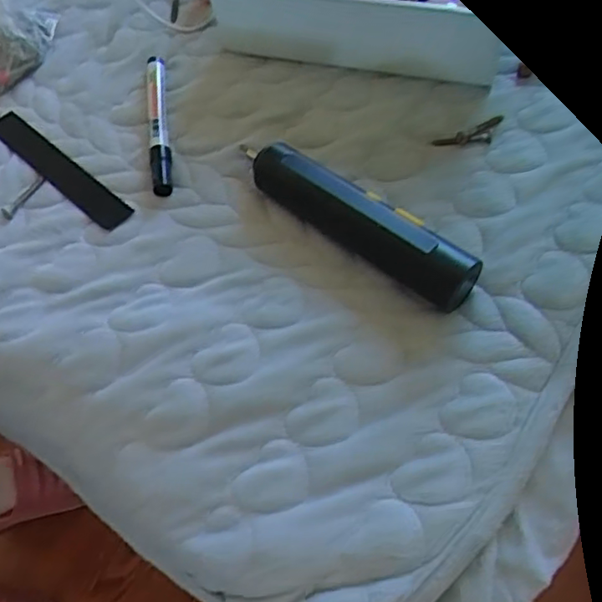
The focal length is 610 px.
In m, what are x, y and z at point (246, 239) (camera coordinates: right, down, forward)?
(-0.036, -0.040, 0.402)

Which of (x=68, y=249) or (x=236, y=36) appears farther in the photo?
(x=236, y=36)

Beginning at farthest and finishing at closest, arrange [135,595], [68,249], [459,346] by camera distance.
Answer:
[135,595]
[68,249]
[459,346]

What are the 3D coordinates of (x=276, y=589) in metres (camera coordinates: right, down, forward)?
(-0.012, 0.142, 0.299)

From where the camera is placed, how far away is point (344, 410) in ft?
1.106

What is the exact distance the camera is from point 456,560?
296 mm

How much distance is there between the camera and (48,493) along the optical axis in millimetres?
711

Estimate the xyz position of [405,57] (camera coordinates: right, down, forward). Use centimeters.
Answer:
(8.0, -18.6, 46.5)

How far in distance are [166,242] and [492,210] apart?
215mm

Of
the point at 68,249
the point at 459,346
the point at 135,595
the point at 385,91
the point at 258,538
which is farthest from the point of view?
the point at 135,595

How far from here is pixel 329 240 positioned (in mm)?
391

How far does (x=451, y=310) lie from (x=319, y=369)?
87mm

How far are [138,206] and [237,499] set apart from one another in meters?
0.213

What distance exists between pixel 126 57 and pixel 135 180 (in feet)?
0.437

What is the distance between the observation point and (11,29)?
48.5 centimetres

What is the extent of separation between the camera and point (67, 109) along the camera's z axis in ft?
1.560

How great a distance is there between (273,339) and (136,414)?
88 mm

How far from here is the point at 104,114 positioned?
1.542 feet

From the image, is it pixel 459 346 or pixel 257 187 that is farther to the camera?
pixel 257 187

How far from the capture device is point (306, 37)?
0.469 m

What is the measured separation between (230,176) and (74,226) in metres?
0.112

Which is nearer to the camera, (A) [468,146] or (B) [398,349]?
(B) [398,349]

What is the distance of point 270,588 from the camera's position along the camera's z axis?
0.300 metres
